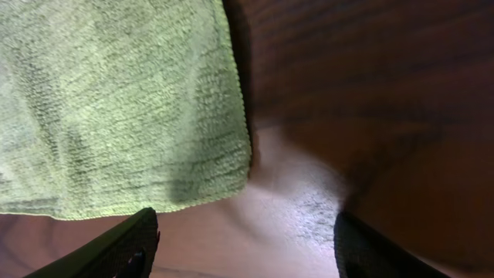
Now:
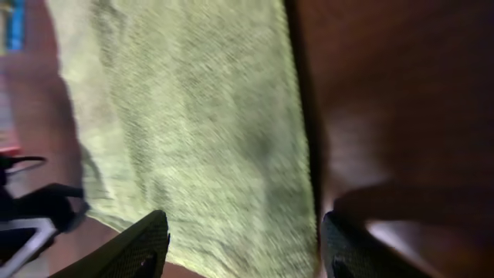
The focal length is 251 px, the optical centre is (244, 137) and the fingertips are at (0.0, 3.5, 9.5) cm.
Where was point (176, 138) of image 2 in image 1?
[86, 70]
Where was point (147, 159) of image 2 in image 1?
[52, 107]
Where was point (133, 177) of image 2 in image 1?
[37, 133]
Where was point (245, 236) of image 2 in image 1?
[178, 144]
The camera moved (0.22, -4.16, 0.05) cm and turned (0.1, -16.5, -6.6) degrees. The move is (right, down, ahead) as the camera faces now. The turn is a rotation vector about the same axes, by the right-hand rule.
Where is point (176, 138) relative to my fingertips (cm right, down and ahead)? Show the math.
Match in image 1: (86, 70)
Lens distortion: small
With the camera's turn undone = (86, 70) rotated by (-0.1, 16.5, 6.6) degrees = (181, 67)
Disparity in y = 67 − 138 = -71 px
Pixels from centre = 67 − 137 = -70 px
Depth = (focal length × move down − pixels from centre × move ahead) ÷ disparity = (251 × (-4.16) − (-70) × 0.05) ÷ (-71) = (-1044.16 − (-3.5)) ÷ (-71) = -1040.66 ÷ (-71) = 14.7 cm
Right of the camera = (x − centre x) × depth ÷ focal length = (176 − 244) × 14.7 ÷ 251 = -4.0 cm
Down from the camera = (y − centre y) × depth ÷ focal length = (138 − 137) × 14.7 ÷ 251 = 0.1 cm
From the fingertips = (right, down, depth) − fingertips = (-4.0, 0.1, 14.7) − (0.0, 3.5, 9.5) = (-4.0, -3.4, 5.2) cm
Between the fingers? no
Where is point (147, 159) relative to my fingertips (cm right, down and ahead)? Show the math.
Match in image 1: (52, 107)
Lens distortion: small
With the camera's turn undone = (52, 107) rotated by (-0.1, 16.5, 6.6) degrees = (152, 97)
Disparity in y = 97 − 159 = -62 px
Pixels from centre = 97 − 137 = -40 px
Depth = (focal length × move down − pixels from centre × move ahead) ÷ disparity = (251 × (-4.16) − (-40) × 0.05) ÷ (-62) = (-1044.16 − (-2)) ÷ (-62) = -1042.16 ÷ (-62) = 16.8 cm
Right of the camera = (x − centre x) × depth ÷ focal length = (147 − 244) × 16.8 ÷ 251 = -6.5 cm
Down from the camera = (y − centre y) × depth ÷ focal length = (159 − 137) × 16.8 ÷ 251 = 1.5 cm
From the fingertips = (right, down, depth) − fingertips = (-6.5, 1.5, 16.8) − (0.0, 3.5, 9.5) = (-6.5, -2.0, 7.3) cm
Between the fingers? no
